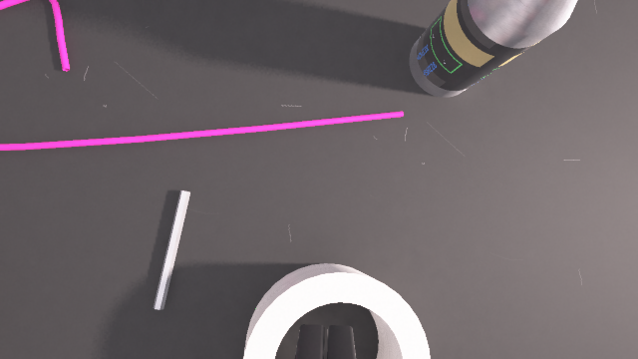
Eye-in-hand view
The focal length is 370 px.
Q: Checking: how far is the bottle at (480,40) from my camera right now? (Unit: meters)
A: The depth is 0.213 m.
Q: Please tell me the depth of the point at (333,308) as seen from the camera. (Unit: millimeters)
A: Somewhere near 262 mm.
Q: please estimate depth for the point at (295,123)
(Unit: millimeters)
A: Approximately 269 mm.
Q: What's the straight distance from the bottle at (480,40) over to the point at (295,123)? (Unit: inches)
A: 5.1 in
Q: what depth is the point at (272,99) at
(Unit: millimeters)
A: Maybe 273 mm.
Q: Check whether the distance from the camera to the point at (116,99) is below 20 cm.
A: No.
